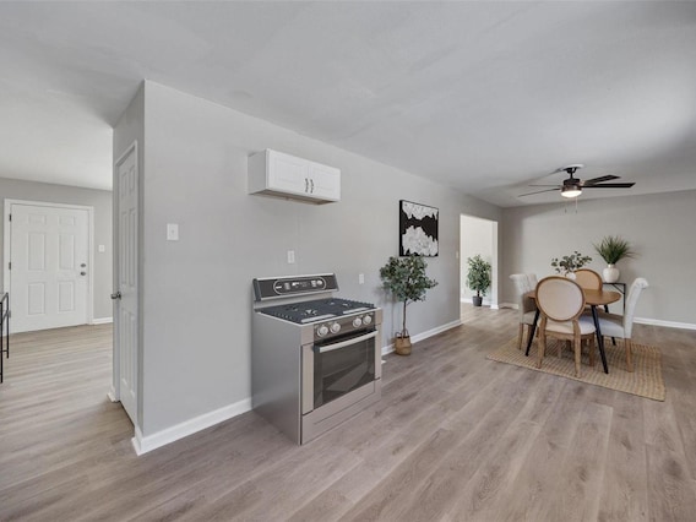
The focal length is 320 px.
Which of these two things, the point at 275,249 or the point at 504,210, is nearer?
the point at 275,249

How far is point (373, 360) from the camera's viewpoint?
2.64 metres

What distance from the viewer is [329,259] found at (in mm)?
3253

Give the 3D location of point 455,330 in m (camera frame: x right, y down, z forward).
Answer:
(1.75, 1.13, 5.13)

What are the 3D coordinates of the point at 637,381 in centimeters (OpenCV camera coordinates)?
(284, 118, 305)

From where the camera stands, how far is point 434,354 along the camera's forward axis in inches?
154

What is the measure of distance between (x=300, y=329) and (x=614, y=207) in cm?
677

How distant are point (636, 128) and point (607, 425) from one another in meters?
2.47

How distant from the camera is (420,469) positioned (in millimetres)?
1852

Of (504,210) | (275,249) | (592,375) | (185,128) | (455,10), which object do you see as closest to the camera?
(455,10)

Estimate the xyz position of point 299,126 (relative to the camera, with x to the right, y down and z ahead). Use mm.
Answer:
(-425, -1186, 2793)

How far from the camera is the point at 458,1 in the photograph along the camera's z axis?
1.38 metres

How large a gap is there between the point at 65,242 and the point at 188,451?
492 centimetres

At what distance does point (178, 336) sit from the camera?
219cm

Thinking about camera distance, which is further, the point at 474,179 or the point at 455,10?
the point at 474,179

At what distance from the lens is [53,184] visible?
4.99 meters

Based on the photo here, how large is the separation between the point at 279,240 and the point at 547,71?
2.24m

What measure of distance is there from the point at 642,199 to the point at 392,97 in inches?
240

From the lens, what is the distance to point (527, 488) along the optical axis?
1697mm

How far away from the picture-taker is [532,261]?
6.96 metres

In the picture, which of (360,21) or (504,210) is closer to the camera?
(360,21)

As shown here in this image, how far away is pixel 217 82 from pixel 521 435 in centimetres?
317

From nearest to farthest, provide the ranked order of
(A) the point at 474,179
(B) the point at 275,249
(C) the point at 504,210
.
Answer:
1. (B) the point at 275,249
2. (A) the point at 474,179
3. (C) the point at 504,210
